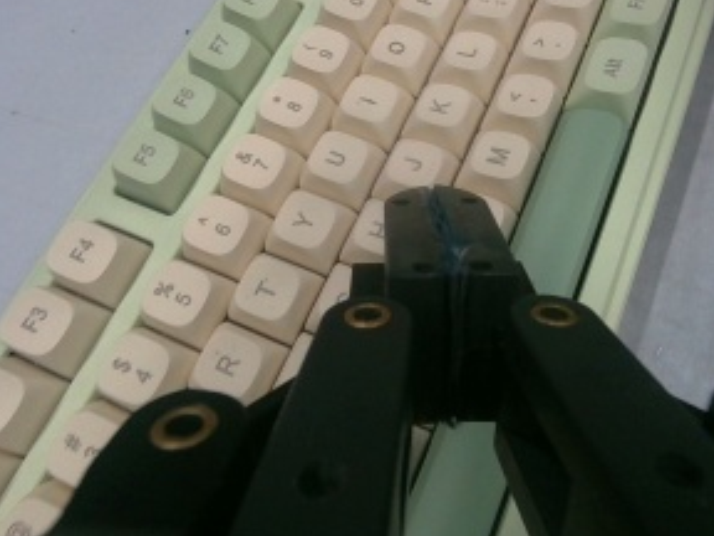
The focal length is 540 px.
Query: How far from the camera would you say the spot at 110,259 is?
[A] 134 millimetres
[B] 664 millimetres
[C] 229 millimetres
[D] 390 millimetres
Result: [A]
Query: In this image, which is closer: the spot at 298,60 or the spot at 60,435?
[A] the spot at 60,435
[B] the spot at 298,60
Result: [A]
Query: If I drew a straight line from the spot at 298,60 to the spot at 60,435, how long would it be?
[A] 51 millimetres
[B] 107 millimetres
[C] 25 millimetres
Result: [B]
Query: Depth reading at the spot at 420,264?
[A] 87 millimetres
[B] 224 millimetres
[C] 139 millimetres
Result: [A]
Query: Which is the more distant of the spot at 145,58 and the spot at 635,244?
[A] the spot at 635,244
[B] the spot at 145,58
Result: [B]
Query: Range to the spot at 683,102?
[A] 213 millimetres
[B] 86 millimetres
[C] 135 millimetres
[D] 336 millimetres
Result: [C]
